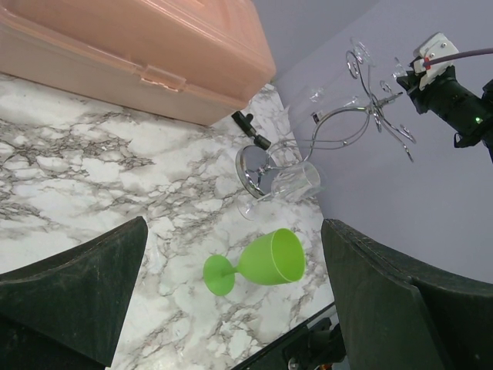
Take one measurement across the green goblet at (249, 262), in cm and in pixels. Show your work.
Real size ≈ 18.5 cm
Endpoints: (203, 271), (304, 252)
Apparent size = √((304 - 203)² + (271 - 252)²) = 103 px
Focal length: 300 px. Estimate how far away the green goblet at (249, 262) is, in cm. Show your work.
Distance from the camera = focal length × real size / apparent size = 300 × 18.5 / 103 = 53.9 cm
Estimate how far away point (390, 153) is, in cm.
83.4
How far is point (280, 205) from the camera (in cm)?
79.4
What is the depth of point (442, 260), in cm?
75.5
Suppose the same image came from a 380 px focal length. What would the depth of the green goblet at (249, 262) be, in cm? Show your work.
Distance from the camera = focal length × real size / apparent size = 380 × 18.5 / 103 = 68.3 cm
